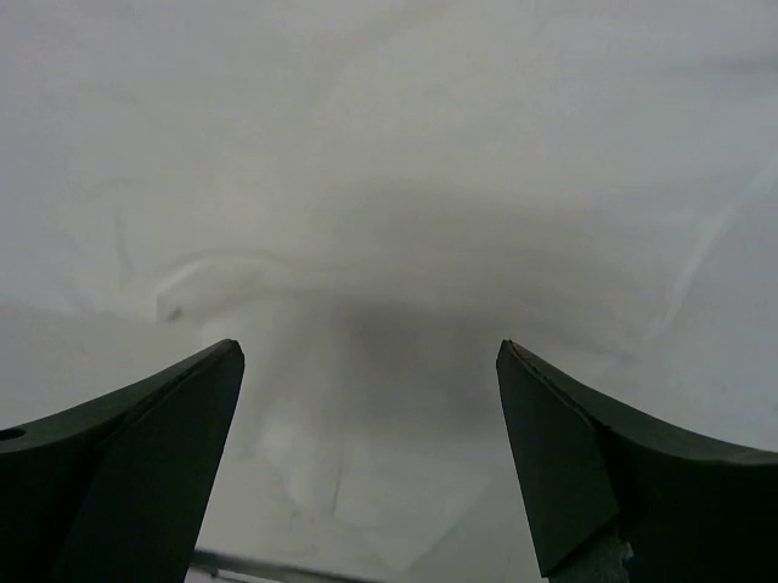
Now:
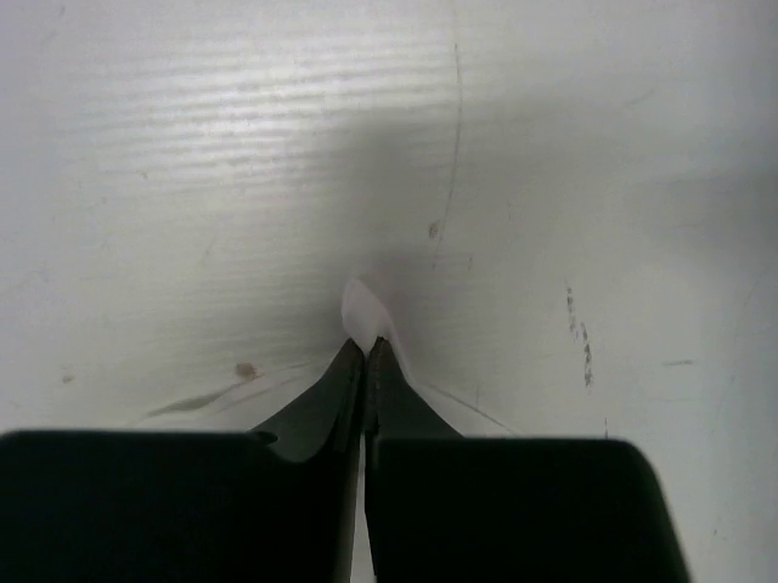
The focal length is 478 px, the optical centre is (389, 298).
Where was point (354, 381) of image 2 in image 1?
on the gripper
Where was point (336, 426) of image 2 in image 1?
on the gripper
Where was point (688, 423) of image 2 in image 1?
out of view
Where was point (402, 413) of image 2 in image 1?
on the gripper
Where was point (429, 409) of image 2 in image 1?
on the gripper
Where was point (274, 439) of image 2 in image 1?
on the gripper
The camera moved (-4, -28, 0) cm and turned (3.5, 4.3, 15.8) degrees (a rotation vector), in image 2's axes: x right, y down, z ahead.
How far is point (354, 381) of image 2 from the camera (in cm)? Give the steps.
In image 1: it moves with the camera, so can't triangulate
Depth ≈ 10.8 cm
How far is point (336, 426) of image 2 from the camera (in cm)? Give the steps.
In image 1: it moves with the camera, so can't triangulate
Depth ≈ 8.1 cm
